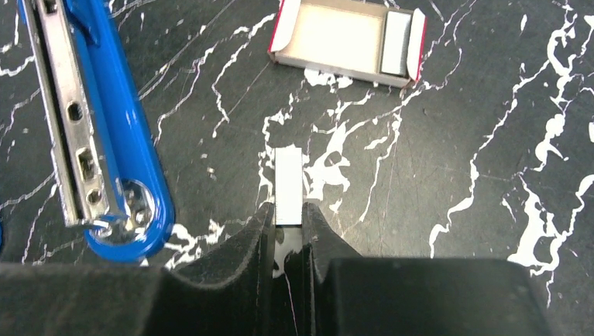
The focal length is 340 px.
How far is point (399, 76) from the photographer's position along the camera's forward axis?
164 millimetres

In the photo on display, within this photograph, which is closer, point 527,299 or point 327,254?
point 527,299

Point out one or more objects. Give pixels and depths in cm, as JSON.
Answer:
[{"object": "open box tray", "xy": [345, 36], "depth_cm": 17.4}]

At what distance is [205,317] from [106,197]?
0.093 m

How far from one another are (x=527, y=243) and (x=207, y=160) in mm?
155

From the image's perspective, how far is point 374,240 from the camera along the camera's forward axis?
152 mm

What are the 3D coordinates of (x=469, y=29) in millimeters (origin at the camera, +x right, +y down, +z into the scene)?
(94, -76, 179)

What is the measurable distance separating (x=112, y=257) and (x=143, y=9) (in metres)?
0.127

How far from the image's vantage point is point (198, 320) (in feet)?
0.165

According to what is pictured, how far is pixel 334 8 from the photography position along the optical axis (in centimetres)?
17.7

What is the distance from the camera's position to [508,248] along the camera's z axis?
15.1 centimetres

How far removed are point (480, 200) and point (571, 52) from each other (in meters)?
0.102

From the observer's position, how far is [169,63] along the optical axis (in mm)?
172

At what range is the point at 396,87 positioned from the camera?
0.170 metres

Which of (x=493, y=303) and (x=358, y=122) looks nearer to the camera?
(x=493, y=303)

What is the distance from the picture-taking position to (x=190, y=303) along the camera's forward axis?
1.83 inches

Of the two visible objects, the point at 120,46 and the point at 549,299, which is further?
the point at 120,46

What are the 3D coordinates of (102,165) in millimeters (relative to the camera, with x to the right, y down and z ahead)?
(-75, -1, 130)
